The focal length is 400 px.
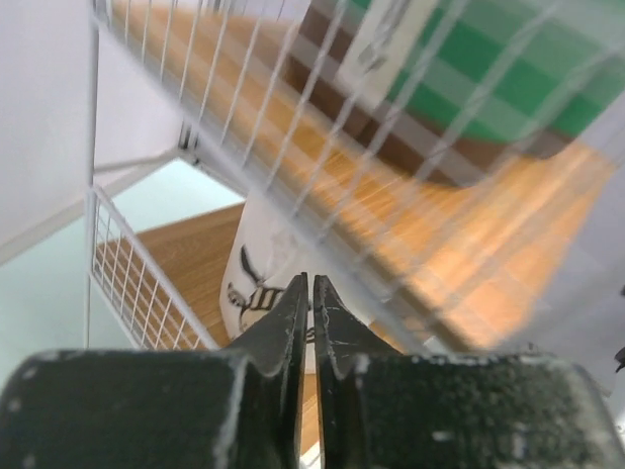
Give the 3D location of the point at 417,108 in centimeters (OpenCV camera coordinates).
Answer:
(3.6, -4.3, 13.5)

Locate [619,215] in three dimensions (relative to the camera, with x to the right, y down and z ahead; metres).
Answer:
(0.474, -0.029, 0.602)

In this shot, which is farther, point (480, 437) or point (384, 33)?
point (384, 33)

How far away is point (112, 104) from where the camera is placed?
566mm

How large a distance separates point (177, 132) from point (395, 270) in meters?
0.76

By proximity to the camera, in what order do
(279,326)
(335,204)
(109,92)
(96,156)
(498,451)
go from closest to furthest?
1. (498,451)
2. (279,326)
3. (335,204)
4. (109,92)
5. (96,156)

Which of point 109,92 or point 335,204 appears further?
point 109,92

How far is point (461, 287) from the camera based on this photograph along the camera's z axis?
0.376 ft

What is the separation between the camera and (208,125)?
0.461 feet

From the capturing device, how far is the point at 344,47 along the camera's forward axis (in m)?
0.14

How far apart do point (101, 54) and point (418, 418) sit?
0.60 m

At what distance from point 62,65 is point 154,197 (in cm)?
24.8

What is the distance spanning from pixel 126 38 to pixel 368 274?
0.13 m

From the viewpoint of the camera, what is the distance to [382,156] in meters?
0.15

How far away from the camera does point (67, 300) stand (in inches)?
19.15

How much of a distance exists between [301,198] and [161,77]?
0.252ft

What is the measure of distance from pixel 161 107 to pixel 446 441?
743 millimetres

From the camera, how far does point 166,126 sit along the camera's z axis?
0.73 metres

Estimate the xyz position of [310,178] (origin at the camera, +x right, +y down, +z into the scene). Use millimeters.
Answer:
(0, -17, 119)

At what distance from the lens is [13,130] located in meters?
0.44

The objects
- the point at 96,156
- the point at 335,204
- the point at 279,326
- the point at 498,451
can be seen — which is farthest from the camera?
the point at 96,156

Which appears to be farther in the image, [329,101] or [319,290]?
[329,101]

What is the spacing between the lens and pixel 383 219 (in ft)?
0.40
